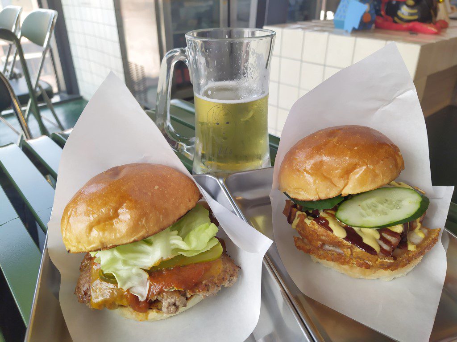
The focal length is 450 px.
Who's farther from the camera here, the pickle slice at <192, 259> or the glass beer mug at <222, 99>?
the glass beer mug
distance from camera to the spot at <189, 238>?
324 millimetres
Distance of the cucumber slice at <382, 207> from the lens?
340 millimetres
